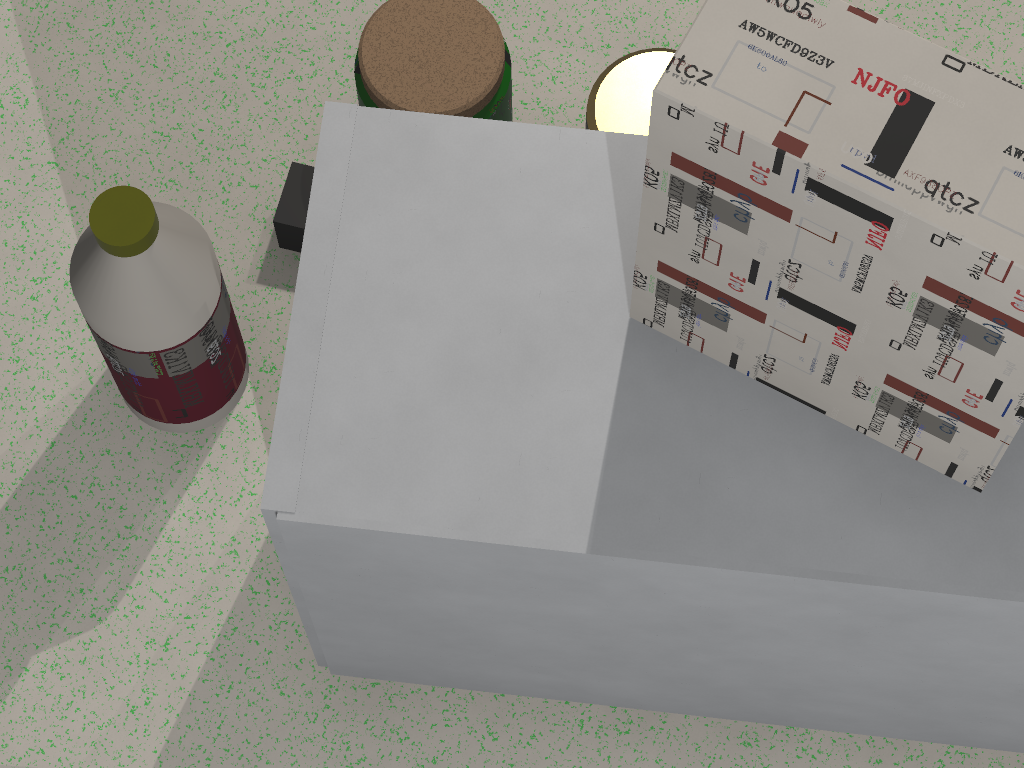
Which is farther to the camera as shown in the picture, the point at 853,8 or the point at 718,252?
the point at 718,252

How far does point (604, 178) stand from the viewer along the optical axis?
1018 mm

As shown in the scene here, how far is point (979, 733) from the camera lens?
46.54 inches

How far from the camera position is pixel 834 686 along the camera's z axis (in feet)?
3.69

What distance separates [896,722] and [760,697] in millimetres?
72

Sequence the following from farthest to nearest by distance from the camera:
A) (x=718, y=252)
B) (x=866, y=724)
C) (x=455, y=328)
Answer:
(x=866, y=724) → (x=455, y=328) → (x=718, y=252)

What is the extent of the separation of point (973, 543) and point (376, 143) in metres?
0.30

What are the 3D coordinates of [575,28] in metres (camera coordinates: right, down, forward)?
(0.036, -0.199, 1.352)

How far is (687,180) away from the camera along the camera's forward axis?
850 millimetres

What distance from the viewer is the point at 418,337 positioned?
0.99 m

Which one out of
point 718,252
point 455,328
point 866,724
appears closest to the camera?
point 718,252

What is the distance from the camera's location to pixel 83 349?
50.77 inches

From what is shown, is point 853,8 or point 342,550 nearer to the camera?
point 853,8

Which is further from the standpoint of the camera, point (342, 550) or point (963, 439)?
point (342, 550)

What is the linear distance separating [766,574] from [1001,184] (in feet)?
0.75

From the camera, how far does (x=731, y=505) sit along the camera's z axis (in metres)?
0.97

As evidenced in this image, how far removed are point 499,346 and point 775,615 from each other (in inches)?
6.46

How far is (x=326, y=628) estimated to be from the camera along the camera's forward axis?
113.5 centimetres

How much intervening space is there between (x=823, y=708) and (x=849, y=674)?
0.07 m

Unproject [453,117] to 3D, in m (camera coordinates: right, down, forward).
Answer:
(-0.025, -0.114, 1.028)

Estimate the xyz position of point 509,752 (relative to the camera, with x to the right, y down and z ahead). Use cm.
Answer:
(-0.1, 18.5, 121.4)

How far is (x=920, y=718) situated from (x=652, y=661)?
14.4 centimetres

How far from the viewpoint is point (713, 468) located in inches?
38.34
